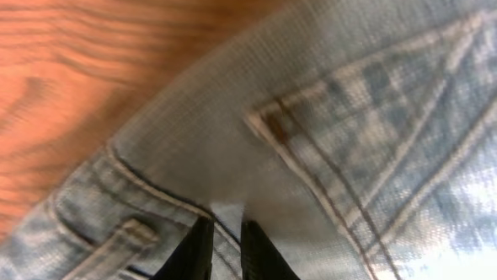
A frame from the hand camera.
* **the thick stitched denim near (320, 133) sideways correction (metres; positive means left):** -0.028
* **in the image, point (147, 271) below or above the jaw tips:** below
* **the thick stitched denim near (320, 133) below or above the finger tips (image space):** above
